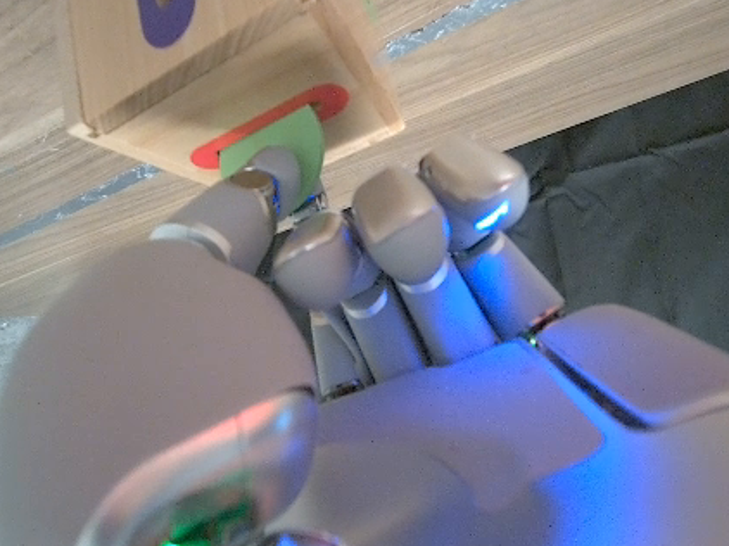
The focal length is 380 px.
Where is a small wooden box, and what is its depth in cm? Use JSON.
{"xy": [211, 40], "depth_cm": 10.6}
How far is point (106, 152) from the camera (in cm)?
27.9
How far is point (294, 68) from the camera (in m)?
0.120
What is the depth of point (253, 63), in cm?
11.3
